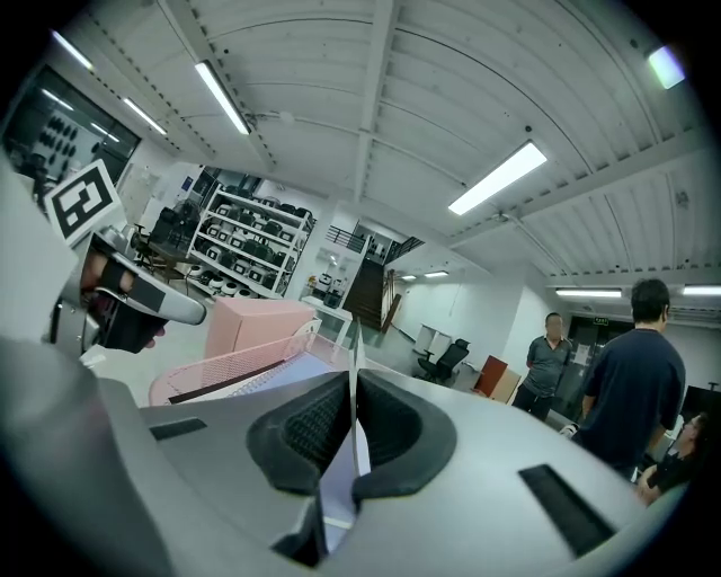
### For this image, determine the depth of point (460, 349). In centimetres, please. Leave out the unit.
265.1

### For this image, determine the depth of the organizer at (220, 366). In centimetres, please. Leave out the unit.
15.1

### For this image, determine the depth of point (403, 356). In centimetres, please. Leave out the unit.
361.6

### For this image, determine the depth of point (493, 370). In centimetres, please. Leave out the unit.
217.5

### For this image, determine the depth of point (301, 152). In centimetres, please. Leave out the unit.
234.2

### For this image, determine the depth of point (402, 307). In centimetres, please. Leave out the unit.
537.2

